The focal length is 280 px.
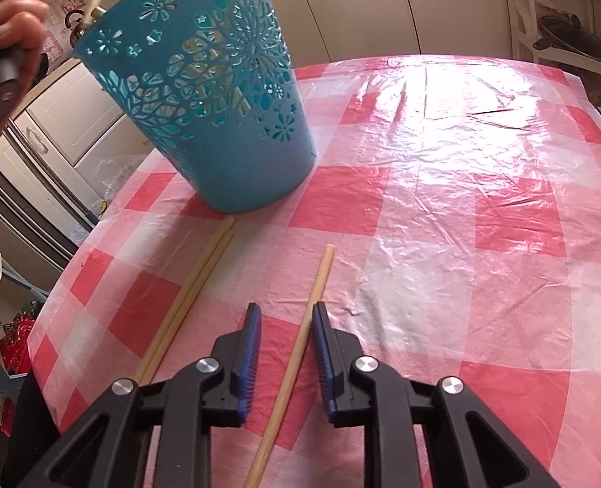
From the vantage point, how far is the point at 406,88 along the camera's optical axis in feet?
0.752

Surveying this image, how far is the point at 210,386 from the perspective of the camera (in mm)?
71

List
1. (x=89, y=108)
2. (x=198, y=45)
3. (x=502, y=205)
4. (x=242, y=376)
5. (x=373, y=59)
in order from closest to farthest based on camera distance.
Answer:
(x=242, y=376), (x=198, y=45), (x=502, y=205), (x=373, y=59), (x=89, y=108)

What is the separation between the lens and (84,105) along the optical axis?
77.0cm

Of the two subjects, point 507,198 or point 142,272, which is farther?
point 142,272

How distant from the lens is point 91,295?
203mm

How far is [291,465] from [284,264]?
0.105 metres

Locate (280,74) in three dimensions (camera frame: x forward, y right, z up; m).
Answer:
(0.141, -0.011, 0.099)

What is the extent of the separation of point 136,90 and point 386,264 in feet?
0.514

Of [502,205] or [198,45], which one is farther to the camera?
[502,205]

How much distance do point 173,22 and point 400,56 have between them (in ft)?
0.985

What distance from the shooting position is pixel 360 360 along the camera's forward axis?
80 millimetres

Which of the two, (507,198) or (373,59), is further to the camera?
(373,59)

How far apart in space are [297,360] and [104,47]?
0.584 feet

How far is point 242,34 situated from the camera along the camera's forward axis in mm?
109

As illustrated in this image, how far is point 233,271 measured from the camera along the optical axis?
166mm

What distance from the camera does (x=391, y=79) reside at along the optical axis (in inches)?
9.77

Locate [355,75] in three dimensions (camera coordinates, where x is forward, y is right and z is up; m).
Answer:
(0.277, 0.066, 0.193)

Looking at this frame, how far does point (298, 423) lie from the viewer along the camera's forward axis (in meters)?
0.101

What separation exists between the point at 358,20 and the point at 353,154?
975mm

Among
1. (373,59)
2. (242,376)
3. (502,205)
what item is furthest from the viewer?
(373,59)

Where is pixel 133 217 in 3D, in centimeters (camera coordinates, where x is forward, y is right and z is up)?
(25.5, -17.5, 2.8)

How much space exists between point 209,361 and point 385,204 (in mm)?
127
